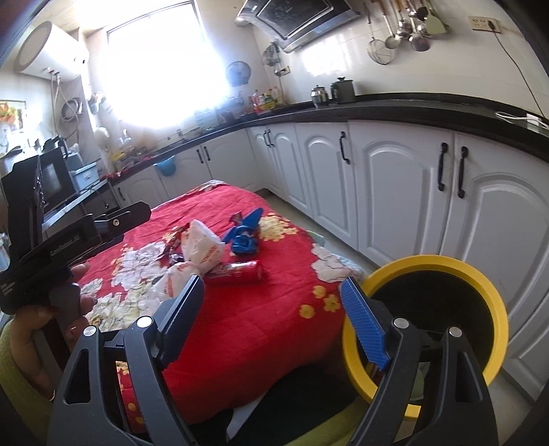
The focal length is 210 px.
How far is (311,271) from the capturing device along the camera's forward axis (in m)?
0.277

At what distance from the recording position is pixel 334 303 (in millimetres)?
246

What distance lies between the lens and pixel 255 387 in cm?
20.1

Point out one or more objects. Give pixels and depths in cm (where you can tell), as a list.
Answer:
- yellow-rimmed black bin [480,284]
- bag [199,254]: 29.0 cm

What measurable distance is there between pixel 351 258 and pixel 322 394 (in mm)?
854

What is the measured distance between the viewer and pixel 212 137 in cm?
158.8

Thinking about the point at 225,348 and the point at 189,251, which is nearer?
the point at 225,348

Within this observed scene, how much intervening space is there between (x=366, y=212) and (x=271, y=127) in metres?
0.833

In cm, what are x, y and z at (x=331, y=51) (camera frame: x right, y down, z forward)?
(39.9, -119.3, 104.0)

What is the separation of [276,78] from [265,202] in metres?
1.971

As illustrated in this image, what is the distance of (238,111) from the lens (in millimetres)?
1957

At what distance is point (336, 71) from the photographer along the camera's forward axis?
3.697 ft

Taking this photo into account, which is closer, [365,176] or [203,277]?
[203,277]

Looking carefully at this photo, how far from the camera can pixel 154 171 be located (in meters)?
1.484

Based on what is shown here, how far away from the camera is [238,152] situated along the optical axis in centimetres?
170.7

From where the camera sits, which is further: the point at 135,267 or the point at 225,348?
the point at 135,267

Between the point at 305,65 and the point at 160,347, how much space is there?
1.903m

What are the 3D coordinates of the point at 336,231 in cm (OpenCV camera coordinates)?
(32.6, 3.0, 106.3)
